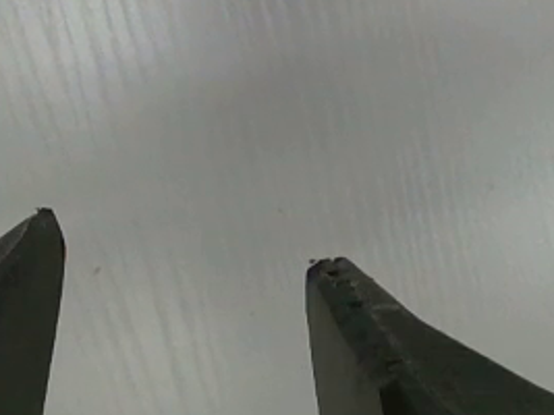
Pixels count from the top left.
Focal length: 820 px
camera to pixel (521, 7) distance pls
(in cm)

The camera is 24.6 cm from pixel (521, 7).

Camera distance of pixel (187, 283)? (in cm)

Approximately 25.8 cm.

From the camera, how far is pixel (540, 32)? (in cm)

The depth is 24.8 cm.

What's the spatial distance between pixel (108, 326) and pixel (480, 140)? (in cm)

Straight line: 13.0 cm.

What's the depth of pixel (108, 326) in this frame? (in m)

That's 0.259 m.

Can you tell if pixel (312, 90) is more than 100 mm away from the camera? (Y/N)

Y

